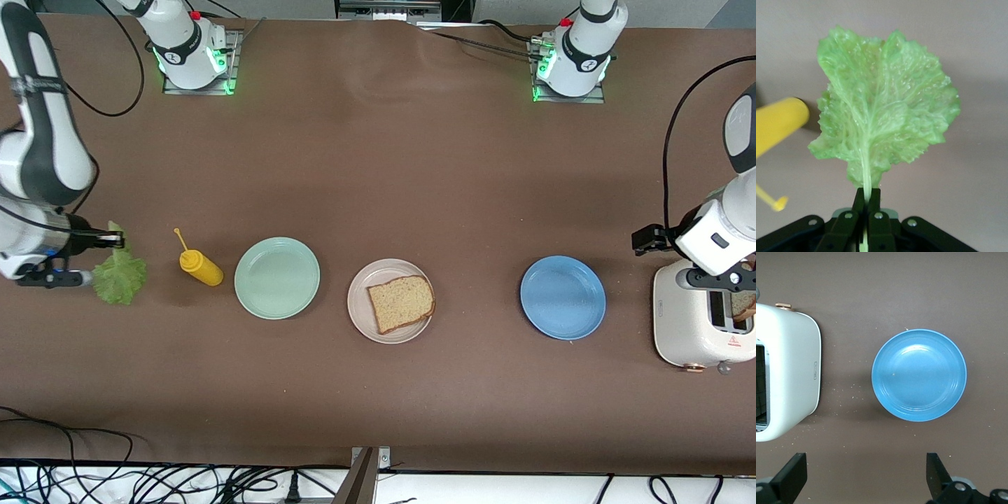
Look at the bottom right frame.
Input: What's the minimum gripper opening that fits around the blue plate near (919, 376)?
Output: approximately 198 millimetres
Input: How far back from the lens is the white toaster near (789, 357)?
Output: approximately 316 millimetres
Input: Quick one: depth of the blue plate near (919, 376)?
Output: approximately 447 millimetres
